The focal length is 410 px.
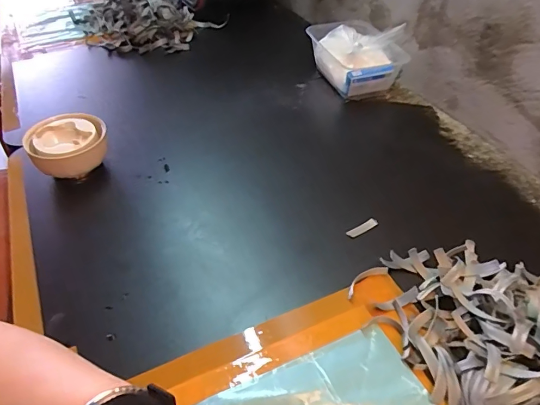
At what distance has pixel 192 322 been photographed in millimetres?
365

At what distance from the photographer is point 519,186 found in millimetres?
501

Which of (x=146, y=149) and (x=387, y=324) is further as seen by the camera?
(x=146, y=149)

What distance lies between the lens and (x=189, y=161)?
0.532 meters

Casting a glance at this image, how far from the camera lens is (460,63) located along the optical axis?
1.891ft

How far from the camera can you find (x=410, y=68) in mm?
668

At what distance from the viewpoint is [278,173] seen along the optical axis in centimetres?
51.4

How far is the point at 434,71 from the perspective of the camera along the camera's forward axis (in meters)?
0.621

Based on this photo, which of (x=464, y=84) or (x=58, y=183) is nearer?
(x=58, y=183)

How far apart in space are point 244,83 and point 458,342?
0.529m

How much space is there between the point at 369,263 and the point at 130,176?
0.304 m

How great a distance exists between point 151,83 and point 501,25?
529 mm

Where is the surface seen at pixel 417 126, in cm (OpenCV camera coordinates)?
(21.3, -10.9, 60.0)

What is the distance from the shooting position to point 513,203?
0.477m

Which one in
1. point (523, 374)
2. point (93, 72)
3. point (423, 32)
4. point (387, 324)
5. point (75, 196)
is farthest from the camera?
point (93, 72)

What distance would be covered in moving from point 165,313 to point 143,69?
1.760 ft

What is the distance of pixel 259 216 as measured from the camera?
452mm

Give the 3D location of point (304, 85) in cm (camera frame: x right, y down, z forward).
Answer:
(5.7, -19.5, 69.2)

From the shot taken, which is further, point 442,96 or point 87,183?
point 442,96

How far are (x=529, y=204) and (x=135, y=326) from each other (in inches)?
17.49

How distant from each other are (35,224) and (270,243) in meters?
0.258

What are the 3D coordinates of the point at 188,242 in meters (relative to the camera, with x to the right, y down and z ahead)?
(-0.086, 0.042, 0.430)

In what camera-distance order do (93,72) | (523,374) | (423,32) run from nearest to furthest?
1. (523,374)
2. (423,32)
3. (93,72)
